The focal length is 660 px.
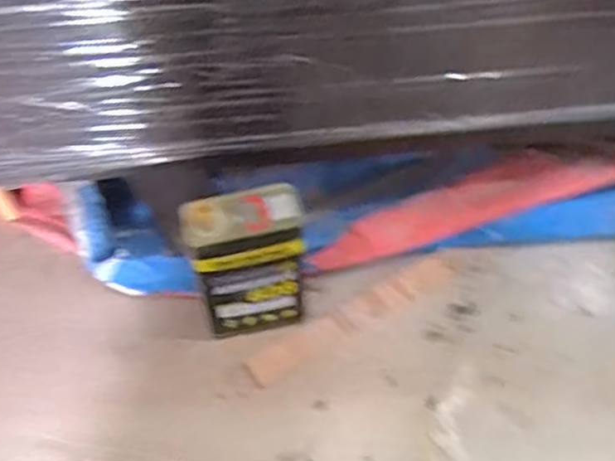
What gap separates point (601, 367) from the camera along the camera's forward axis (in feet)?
3.404

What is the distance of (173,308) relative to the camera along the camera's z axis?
3.726 feet

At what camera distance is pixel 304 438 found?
1.004 m

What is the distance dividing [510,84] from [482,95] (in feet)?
0.144

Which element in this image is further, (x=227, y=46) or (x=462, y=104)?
(x=462, y=104)

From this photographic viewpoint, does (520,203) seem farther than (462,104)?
Yes

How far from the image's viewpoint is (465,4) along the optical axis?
3.224ft

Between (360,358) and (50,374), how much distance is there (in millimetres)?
528

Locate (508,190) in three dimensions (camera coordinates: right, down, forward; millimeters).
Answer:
(358, -71, 1220)

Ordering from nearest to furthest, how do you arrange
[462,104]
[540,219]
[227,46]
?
[227,46], [462,104], [540,219]

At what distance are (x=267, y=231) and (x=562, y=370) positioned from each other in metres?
0.508

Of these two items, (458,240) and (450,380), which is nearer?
(450,380)

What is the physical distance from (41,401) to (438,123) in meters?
0.808

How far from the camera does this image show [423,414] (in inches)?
38.99

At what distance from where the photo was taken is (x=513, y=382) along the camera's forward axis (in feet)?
3.385

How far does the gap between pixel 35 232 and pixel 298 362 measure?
2.006 ft

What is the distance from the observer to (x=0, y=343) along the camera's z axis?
3.798 feet

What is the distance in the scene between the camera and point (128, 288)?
115.6 centimetres

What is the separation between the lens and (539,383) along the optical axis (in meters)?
1.030

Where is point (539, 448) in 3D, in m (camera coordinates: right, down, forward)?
(0.335, 0.317, 0.977)

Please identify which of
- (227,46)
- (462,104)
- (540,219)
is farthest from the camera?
(540,219)

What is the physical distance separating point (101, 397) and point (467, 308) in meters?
0.629

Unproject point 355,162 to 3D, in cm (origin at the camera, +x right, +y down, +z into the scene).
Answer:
(9.0, -12.8, 127.1)
